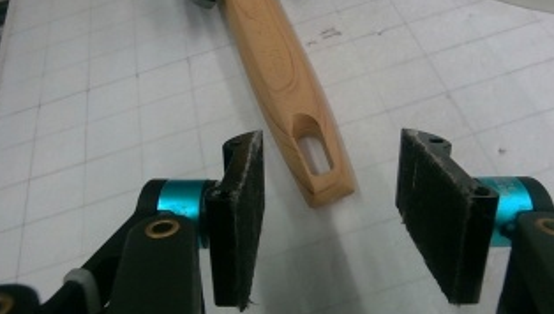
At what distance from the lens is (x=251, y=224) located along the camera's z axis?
8.1 cm

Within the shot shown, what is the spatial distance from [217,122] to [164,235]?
88 millimetres

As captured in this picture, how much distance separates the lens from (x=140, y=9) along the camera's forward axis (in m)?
0.20

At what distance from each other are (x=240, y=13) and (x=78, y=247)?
0.11 meters

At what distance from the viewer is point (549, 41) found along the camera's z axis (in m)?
0.14

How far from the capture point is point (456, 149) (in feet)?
0.41

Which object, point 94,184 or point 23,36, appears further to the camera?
point 23,36

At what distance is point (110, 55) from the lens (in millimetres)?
184

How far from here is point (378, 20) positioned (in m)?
0.16

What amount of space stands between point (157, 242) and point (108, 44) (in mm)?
154

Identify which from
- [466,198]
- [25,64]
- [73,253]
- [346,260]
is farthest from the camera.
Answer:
[25,64]

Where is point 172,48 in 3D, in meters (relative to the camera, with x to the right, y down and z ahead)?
(-0.048, -0.050, 0.178)

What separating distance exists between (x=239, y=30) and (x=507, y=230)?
118 millimetres

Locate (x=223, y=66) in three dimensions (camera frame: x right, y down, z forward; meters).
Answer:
(-0.023, -0.039, 0.165)

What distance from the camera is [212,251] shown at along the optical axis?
0.07 metres

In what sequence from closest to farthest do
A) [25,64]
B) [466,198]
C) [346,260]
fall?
[466,198] → [346,260] → [25,64]

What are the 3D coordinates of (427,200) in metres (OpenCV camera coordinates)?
(0.031, 0.009, 0.078)

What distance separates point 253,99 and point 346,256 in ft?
0.23

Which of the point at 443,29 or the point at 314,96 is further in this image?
the point at 443,29

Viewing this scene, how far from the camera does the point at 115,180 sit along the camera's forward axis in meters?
0.15

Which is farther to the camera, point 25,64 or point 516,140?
point 25,64

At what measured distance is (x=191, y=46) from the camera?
0.17m

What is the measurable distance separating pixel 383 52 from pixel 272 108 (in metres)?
0.06
